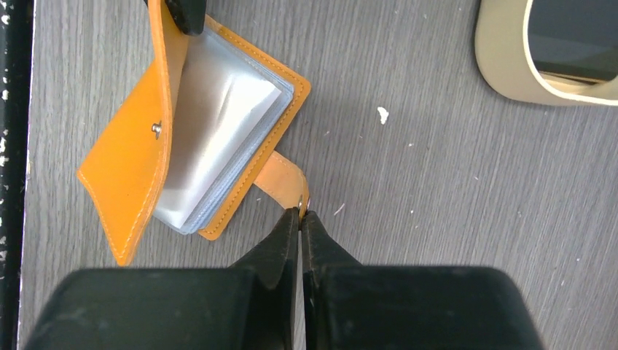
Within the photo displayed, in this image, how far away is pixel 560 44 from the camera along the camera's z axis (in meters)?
0.179

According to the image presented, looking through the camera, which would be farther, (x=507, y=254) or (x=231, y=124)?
(x=507, y=254)

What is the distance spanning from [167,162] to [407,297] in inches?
4.25

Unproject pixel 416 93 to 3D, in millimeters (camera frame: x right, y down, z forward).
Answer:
(69, -53, 196)

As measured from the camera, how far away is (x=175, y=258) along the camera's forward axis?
188 mm

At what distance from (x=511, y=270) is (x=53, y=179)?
307mm

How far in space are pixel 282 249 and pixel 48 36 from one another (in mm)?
164

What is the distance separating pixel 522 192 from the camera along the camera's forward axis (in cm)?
22.4

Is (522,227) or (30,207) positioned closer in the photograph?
(30,207)

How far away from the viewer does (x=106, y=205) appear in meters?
0.133

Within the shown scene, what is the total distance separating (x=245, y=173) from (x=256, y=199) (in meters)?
0.026

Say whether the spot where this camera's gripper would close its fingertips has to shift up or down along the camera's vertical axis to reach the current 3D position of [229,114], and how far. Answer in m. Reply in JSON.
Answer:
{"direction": "up", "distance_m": 0.048}

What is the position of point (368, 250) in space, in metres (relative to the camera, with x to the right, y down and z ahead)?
(0.042, 0.048, 0.210)

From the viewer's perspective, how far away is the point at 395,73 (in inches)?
7.53

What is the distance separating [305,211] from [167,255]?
98mm

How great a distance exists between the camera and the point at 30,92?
159mm

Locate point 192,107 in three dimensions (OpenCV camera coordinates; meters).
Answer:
(-0.053, -0.033, 0.147)

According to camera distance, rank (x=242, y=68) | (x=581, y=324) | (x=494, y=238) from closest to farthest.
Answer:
(x=242, y=68), (x=494, y=238), (x=581, y=324)

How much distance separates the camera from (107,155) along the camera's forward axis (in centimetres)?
14.4

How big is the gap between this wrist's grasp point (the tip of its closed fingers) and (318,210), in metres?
0.051

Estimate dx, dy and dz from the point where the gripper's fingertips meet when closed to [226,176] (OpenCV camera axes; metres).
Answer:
(-0.037, -0.019, 0.012)

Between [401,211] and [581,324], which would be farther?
[581,324]

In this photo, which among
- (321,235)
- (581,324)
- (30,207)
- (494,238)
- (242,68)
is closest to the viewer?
(321,235)

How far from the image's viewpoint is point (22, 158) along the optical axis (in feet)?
0.540

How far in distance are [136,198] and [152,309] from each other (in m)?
0.105

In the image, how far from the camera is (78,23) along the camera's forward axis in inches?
6.19

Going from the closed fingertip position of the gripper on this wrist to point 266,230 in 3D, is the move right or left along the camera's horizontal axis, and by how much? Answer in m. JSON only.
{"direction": "left", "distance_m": 0.021}
